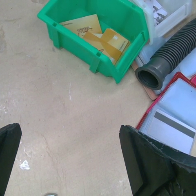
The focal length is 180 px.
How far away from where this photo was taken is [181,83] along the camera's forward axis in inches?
13.56

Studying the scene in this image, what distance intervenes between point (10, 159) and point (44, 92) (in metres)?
0.23

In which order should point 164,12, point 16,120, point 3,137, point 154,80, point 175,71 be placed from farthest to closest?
point 164,12 > point 175,71 > point 154,80 > point 16,120 > point 3,137

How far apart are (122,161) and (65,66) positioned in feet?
0.71

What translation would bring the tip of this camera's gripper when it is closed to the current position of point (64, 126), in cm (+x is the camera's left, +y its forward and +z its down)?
(4.1, 18.7, 3.0)

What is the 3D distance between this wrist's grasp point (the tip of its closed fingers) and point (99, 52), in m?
0.18

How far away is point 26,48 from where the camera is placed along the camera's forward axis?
35.2 centimetres

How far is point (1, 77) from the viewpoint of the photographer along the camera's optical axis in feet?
1.09

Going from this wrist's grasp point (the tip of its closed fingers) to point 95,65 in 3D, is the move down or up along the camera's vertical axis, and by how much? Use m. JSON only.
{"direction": "up", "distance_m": 0.086}

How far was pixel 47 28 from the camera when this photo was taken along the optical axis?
0.32m

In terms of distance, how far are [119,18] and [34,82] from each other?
8.31 inches

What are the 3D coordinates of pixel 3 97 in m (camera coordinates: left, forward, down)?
(0.184, 0.325, 0.000)

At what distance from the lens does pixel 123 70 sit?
33.8cm

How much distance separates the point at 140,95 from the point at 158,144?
0.27m

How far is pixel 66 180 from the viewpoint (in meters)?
0.32

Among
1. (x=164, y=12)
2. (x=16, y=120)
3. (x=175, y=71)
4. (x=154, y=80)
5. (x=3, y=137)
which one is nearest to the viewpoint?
(x=3, y=137)

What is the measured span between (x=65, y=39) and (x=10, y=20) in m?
0.15

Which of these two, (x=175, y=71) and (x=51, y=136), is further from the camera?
(x=175, y=71)

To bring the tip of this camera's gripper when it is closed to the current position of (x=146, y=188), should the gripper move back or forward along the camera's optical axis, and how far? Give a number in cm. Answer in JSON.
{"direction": "back", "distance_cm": 4.9}

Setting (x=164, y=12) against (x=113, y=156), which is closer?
(x=113, y=156)

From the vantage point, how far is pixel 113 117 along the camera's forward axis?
13.87 inches

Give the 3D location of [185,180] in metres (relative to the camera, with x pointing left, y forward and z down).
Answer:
(-0.030, 0.064, 0.029)

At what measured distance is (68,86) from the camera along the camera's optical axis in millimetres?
350

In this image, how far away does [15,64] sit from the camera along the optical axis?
0.34m

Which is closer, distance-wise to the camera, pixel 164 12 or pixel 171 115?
pixel 171 115

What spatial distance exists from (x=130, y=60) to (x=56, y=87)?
15.3cm

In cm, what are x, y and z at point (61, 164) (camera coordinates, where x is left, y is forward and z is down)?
(6.7, 31.9, 12.4)
